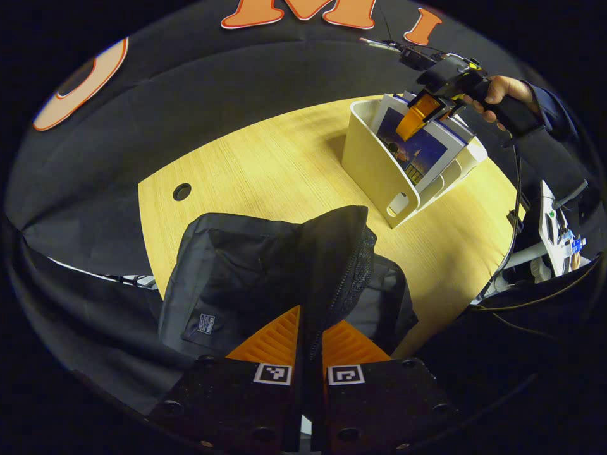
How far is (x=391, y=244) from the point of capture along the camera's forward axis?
15.89 inches

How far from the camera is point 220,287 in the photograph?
0.954 feet

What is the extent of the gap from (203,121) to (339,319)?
21.43 inches

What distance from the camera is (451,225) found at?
424mm

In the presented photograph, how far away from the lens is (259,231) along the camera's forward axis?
1.113 ft

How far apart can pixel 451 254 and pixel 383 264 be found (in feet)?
0.808

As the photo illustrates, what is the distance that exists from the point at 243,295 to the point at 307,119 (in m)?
0.562

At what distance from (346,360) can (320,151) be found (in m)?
0.506

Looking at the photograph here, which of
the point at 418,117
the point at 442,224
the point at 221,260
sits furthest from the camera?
the point at 442,224

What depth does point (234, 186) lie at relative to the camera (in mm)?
447

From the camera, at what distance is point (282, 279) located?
302mm

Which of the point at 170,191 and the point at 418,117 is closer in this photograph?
the point at 418,117

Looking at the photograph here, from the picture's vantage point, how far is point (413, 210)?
324mm

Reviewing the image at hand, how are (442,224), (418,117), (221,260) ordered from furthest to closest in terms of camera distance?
(442,224) > (221,260) > (418,117)

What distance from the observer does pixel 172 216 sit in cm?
42.1

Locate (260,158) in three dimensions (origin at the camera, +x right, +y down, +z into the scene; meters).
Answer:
(-0.110, -0.200, 0.477)

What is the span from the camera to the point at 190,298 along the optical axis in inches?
10.41

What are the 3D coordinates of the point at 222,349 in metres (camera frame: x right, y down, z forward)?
(-0.126, 0.213, 0.241)

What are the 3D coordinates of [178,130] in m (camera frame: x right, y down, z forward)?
(-0.310, -0.276, 0.377)

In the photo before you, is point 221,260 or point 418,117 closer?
point 418,117

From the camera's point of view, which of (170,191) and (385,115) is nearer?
(385,115)

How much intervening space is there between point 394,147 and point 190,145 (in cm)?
51.1

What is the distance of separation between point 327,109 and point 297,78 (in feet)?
0.612
